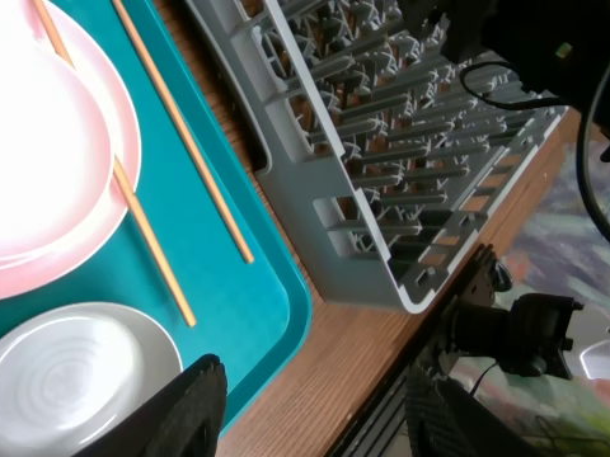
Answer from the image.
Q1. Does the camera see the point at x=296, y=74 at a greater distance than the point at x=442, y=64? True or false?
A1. false

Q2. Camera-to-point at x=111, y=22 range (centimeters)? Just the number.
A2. 29.1

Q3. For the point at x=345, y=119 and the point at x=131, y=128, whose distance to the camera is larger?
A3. point at x=345, y=119

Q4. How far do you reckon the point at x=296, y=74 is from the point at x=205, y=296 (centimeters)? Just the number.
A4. 18.6

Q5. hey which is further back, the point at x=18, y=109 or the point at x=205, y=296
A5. point at x=205, y=296

